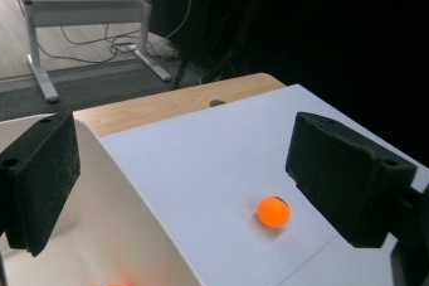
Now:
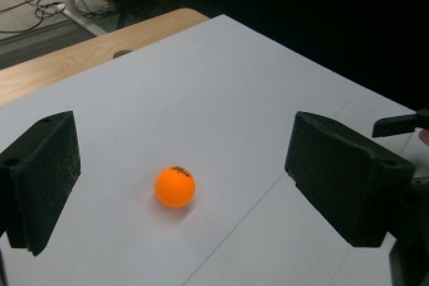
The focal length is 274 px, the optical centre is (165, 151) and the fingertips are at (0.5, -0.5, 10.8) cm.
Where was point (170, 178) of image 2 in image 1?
[272, 204]
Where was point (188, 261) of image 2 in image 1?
[282, 268]
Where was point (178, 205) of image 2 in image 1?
[276, 226]
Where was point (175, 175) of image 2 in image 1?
[276, 203]
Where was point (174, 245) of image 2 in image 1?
[271, 254]
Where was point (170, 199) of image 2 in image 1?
[272, 219]
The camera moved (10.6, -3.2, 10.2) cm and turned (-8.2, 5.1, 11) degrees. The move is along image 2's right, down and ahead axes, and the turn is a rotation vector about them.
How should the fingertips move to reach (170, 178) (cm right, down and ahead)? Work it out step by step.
Match in image 1: (272, 204)
Lens distortion: small
With the camera's turn undone = (272, 204) rotated by (8.2, -5.1, -11) degrees = (248, 145)
Parallax in x = 248 − 170 = 78 px
Pixels from centre = 248 − 165 = 83 px
Depth = (focal length × move right − pixels from centre × move ahead) / parallax = (274 × 10.6 − 83 × 10.2) / 78 = (2904.4 − 846.6) / 78 = 2057.8 / 78 = 26.4 cm
Right of the camera = (x − centre x) × depth / focal length = (170 − 165) × 26.4 / 274 = 0.5 cm
Down from the camera = (y − centre y) × depth / focal length = (178 − 151) × 26.4 / 274 = 2.6 cm
From the fingertips = (right, down, depth) − fingertips = (0.5, 2.6, 26.4) − (0.5, -0.5, 10.8) = (0.0, 3.1, 15.6) cm
Would closing now pinch that exact spot? no
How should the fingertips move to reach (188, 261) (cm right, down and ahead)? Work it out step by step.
Match in image 1: (282, 268)
Lens distortion: small
With the camera's turn undone = (282, 268) rotated by (8.2, -5.1, -11) degrees = (265, 201)
Parallax in x = 265 − 188 = 77 px
Pixels from centre = 265 − 165 = 100 px
Depth = (focal length × move right − pixels from centre × move ahead) / parallax = (274 × 10.6 − 100 × 10.2) / 77 = (2904.4 − 1020) / 77 = 1884.4 / 77 = 24.5 cm
Right of the camera = (x − centre x) × depth / focal length = (188 − 165) × 24.5 / 274 = 2.1 cm
Down from the camera = (y − centre y) × depth / focal length = (261 − 151) × 24.5 / 274 = 9.8 cm
From the fingertips = (right, down, depth) − fingertips = (2.1, 9.8, 24.5) − (0.5, -0.5, 10.8) = (1.6, 10.3, 13.7) cm
Would closing now pinch that exact spot? no
